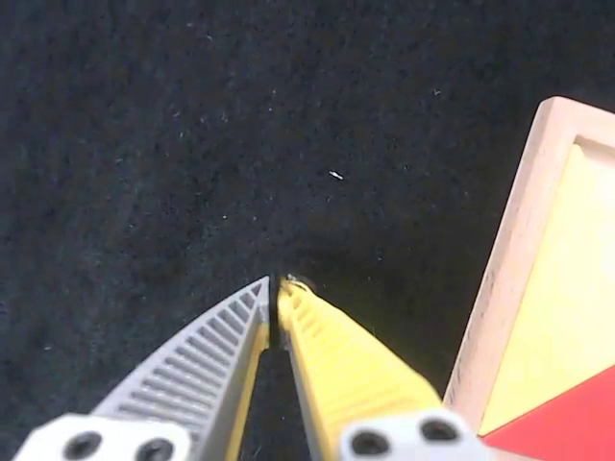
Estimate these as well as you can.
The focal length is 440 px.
Query: Please verify whether the lens is less than 18cm from the point at 94,331.
Result: yes
Query: camera to the point at 340,288 distance pls
In centimetres, please.
Result: 13.9
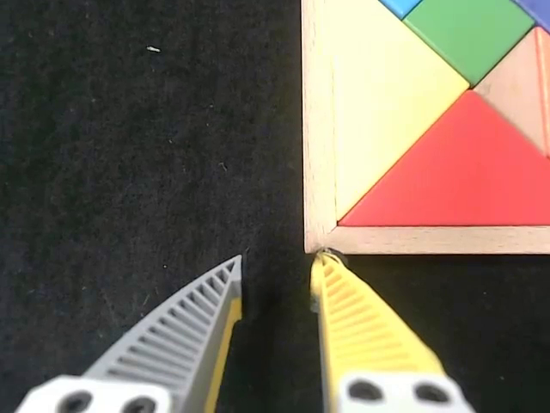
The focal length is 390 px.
Query: Please verify whether the lens is less than 7.8cm from the point at 255,225.
Result: no
Query: camera to the point at 467,140 distance pls
In centimetres, please.
Result: 13.7
